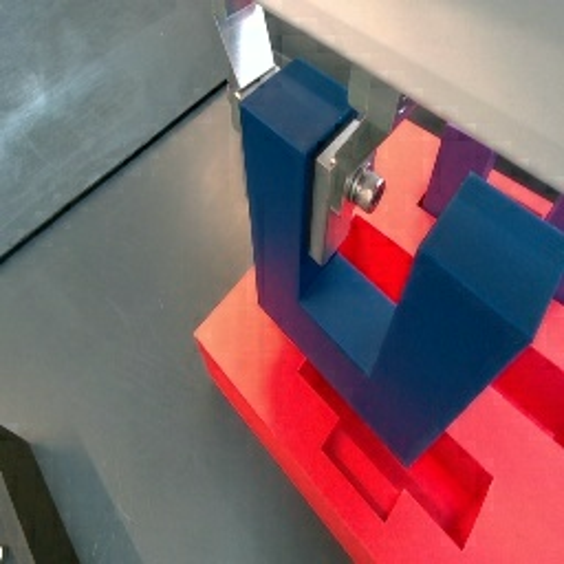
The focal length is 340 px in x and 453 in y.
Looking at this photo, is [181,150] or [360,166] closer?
[360,166]

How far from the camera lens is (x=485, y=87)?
61 millimetres

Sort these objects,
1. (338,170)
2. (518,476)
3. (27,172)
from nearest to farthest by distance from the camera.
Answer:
(338,170)
(518,476)
(27,172)

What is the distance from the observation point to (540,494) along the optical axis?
0.168m

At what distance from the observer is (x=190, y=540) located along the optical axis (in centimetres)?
21.6

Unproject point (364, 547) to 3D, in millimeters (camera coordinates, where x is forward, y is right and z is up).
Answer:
(165, 43, -97)

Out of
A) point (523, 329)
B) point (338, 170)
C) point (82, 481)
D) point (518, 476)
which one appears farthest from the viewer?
point (82, 481)

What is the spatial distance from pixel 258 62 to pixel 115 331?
0.222 m

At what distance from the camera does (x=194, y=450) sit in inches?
9.47

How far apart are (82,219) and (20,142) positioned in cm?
7.8

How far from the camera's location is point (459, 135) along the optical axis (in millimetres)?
211

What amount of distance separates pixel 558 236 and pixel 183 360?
24.0 centimetres

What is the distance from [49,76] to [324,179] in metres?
0.363

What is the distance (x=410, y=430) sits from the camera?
5.66 inches

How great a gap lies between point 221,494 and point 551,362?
0.211m

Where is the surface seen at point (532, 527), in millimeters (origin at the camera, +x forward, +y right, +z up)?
(162, 122, -88)

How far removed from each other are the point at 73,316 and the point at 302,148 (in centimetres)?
26.6

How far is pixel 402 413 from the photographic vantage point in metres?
0.142

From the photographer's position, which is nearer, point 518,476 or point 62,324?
point 518,476

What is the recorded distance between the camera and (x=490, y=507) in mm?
167

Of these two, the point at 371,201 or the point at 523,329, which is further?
the point at 371,201

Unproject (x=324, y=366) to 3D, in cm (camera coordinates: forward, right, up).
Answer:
(17.6, 2.5, -3.3)

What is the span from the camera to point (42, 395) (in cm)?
26.5
